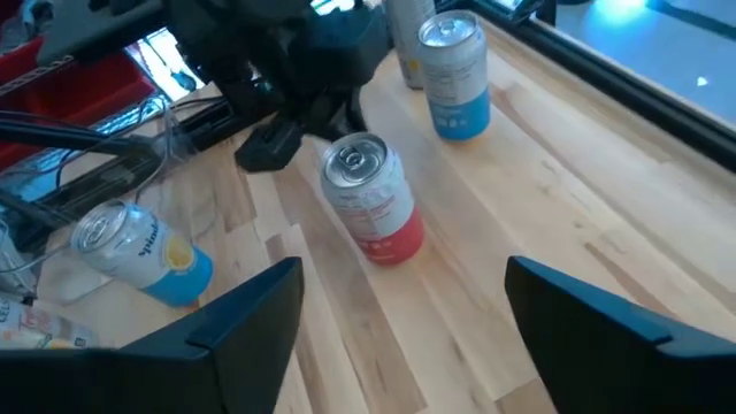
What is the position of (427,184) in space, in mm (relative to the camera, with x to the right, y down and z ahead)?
(55, -25, 404)

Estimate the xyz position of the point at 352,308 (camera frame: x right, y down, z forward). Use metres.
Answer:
(-0.022, 0.093, 0.347)

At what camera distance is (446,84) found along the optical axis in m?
0.357

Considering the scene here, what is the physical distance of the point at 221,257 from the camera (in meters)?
0.430

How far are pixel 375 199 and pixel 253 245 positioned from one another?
21.1cm

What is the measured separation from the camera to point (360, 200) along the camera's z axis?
273 millimetres

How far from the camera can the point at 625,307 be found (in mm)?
73

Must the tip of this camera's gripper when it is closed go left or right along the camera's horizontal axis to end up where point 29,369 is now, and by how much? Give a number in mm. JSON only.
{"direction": "left", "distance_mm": 43}

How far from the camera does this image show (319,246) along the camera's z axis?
39.9 cm

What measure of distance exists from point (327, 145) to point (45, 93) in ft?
7.248

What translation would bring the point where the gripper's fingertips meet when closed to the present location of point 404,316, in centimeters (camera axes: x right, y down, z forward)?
(1.4, 7.7, 21.9)

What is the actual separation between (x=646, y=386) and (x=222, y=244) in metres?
0.443

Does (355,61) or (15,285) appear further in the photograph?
(15,285)

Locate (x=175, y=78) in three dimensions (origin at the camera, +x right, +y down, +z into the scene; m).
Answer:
(-1.217, -0.785, 2.247)

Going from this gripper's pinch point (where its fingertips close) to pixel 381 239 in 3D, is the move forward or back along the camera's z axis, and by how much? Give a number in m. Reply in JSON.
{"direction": "forward", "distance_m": 0.203}

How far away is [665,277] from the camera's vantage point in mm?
286

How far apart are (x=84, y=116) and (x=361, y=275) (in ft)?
7.495

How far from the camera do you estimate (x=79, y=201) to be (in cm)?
55.6

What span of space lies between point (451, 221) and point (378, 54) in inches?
6.92

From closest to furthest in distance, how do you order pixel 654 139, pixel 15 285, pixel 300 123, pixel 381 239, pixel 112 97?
pixel 300 123 → pixel 381 239 → pixel 654 139 → pixel 15 285 → pixel 112 97

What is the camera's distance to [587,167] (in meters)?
0.359

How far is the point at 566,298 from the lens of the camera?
78 millimetres

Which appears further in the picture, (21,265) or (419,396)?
(21,265)

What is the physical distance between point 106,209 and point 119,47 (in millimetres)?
754

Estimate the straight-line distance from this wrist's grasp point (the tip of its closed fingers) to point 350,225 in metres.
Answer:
0.197

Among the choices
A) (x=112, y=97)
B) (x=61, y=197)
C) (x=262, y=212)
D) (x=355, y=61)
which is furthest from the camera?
(x=112, y=97)

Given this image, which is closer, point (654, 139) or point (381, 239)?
point (381, 239)
